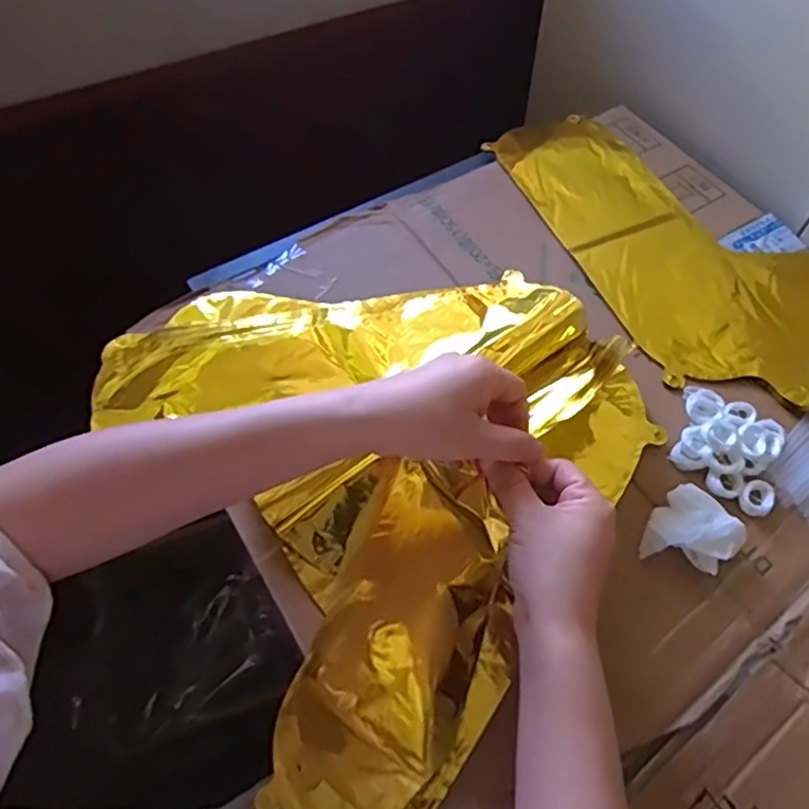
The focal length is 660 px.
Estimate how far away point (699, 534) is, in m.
0.444
